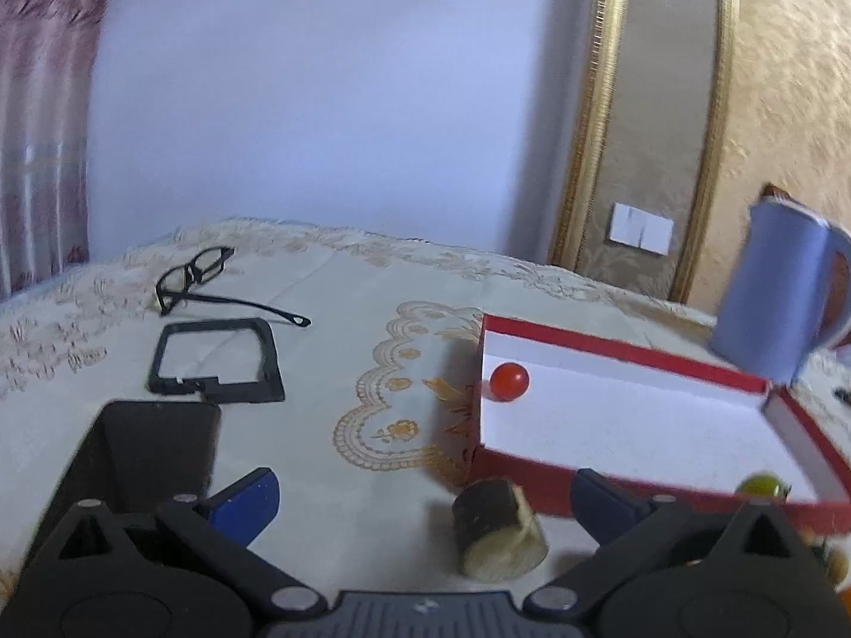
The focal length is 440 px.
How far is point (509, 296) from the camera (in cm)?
53.1
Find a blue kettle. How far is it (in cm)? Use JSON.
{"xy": [775, 298], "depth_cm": 42.0}
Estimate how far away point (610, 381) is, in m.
0.360
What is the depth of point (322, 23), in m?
0.765
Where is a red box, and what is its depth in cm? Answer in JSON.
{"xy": [667, 424], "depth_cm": 31.1}
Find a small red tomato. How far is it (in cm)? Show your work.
Pixel: (508, 381)
Endpoints: (491, 390), (527, 372)
Apparent span = sqrt((527 - 491)**2 + (390 - 372)**2) = 40 px
True span ~ 2.9 cm
Depth = focal length * true span / apparent span = 440 * 2.9 / 40 = 31.9 cm
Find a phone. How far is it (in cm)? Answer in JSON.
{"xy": [142, 453], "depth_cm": 18.6}
